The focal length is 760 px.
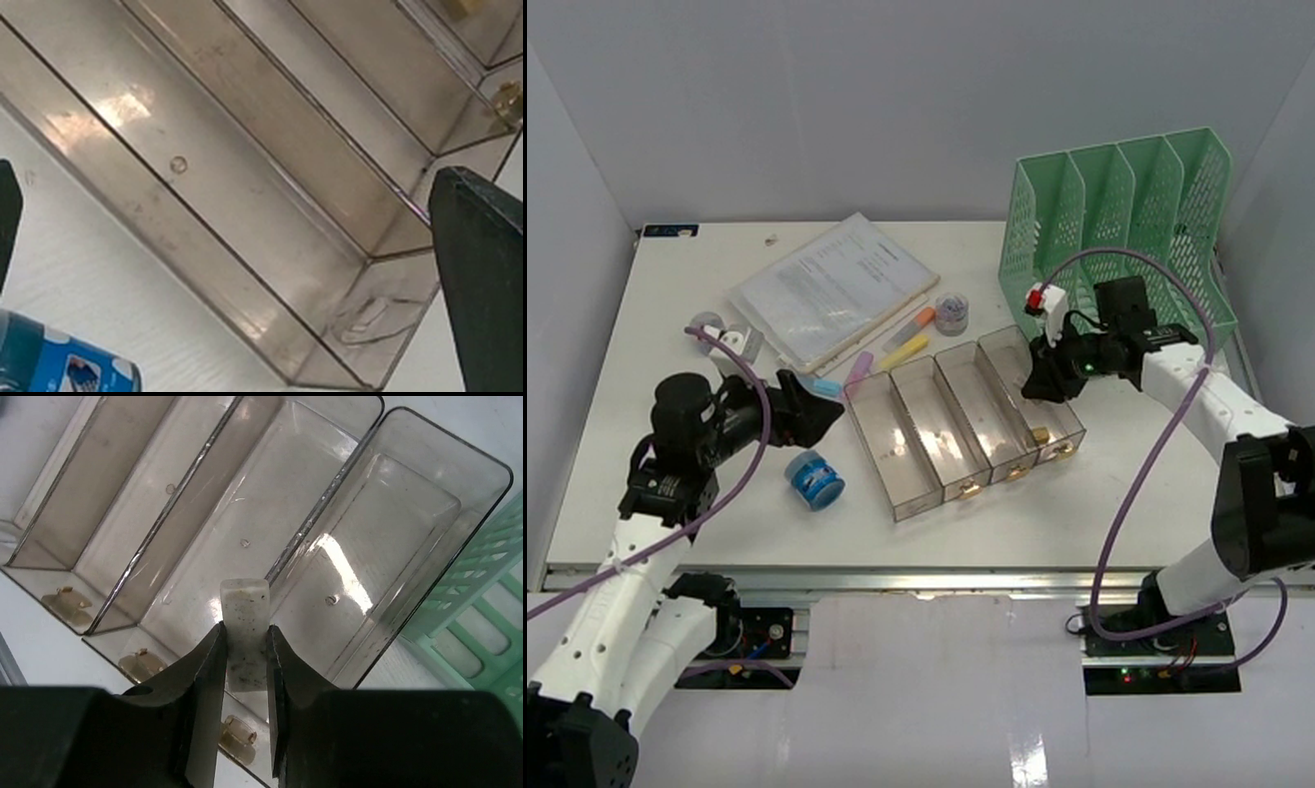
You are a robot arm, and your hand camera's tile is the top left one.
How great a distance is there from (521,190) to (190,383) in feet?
0.81

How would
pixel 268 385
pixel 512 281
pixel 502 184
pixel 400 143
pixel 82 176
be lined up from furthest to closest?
pixel 502 184
pixel 400 143
pixel 268 385
pixel 82 176
pixel 512 281

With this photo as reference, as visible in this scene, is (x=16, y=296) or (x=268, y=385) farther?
(x=268, y=385)

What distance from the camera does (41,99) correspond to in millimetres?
333

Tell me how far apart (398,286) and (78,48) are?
0.608ft

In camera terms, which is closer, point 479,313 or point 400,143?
point 479,313

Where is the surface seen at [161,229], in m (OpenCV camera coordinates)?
(-0.046, 0.014, 0.351)

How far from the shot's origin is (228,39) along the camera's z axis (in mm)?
334

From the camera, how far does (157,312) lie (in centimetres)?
34.4

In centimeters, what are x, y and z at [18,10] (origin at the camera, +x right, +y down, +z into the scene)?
(-11.1, -8.4, 33.6)

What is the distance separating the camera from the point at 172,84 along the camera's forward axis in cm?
36.9

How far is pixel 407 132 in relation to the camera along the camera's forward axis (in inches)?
17.25

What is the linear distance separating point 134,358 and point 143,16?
6.31 inches

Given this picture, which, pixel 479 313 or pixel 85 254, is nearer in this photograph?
pixel 479 313

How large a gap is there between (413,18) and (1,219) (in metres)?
0.36

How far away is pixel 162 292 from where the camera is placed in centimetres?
34.7

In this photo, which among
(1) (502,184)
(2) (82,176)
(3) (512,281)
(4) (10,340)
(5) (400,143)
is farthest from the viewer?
(1) (502,184)

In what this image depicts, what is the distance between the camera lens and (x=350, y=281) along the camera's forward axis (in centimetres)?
39.8

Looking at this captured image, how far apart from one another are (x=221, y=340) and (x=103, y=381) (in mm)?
96

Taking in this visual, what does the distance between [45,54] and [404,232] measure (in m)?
0.20

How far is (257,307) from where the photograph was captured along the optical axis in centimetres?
36.8

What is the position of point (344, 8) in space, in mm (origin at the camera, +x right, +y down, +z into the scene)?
(48, -109, 434)

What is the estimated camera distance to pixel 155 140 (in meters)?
0.36
